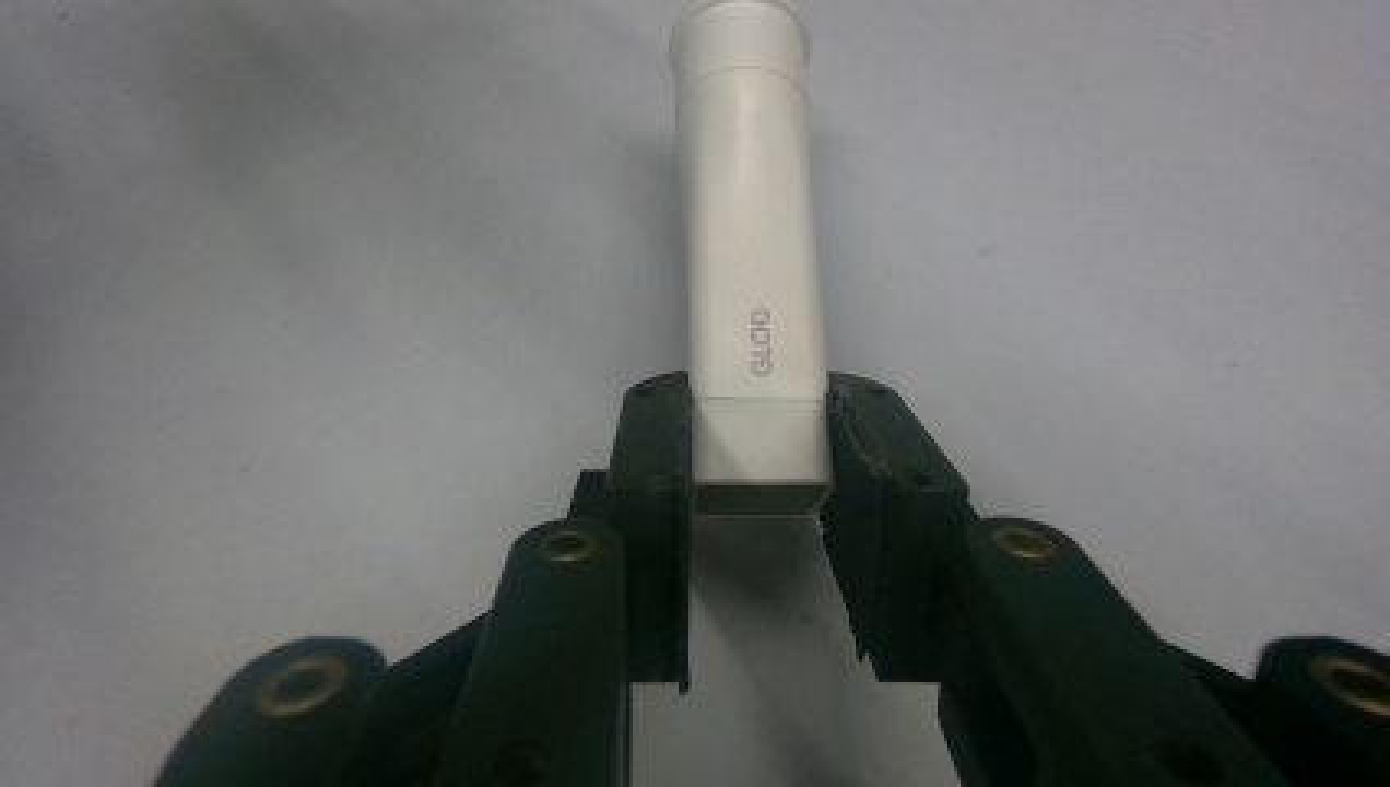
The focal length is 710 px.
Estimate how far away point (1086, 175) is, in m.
0.141
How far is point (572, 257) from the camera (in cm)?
13.6
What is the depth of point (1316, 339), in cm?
12.3
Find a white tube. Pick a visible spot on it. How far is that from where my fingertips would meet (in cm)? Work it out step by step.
Where the fingertips would meet: at (749, 447), depth ≈ 11.2 cm
White tube: at (739, 44), depth ≈ 9.8 cm
Forward = object depth - fingertip depth = 9.8 - 11.2 = -1.4 cm
Right of the fingertips ≈ -0.2 cm
Down from the fingertips ≈ -5.7 cm
Total distance = sqrt(forward^2 + right^2 + down^2) = sqrt((-1.4)^2 + (-0.2)^2 + (-5.7)^2) = 5.9 cm
